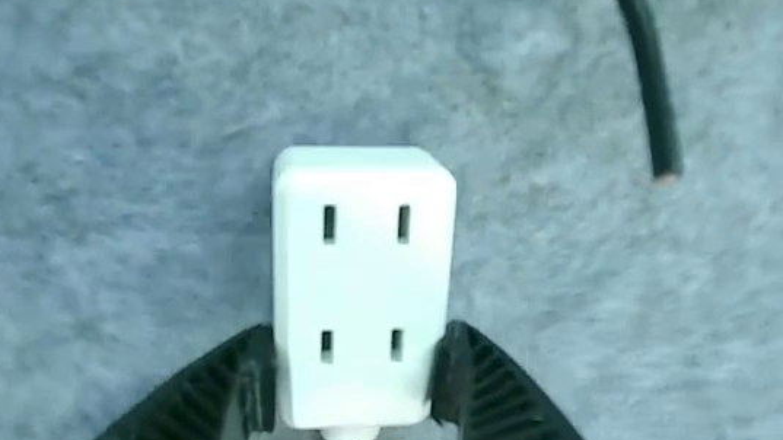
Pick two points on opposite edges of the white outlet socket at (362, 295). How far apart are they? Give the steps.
Real span ≈ 2.9 cm
Edge pixels: (273, 295), (448, 295)
Span in the image = 448 - 273 = 175 px
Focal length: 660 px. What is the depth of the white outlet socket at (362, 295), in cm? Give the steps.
Distance = focal length · real span / span in the image = 660 · 2.9 / 175 = 10.9 cm
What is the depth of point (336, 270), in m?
0.11
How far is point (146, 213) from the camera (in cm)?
12.1
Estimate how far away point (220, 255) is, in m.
0.12
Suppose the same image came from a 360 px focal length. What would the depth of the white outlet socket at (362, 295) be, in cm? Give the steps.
Distance = focal length · real span / span in the image = 360 · 2.9 / 175 = 6.0 cm
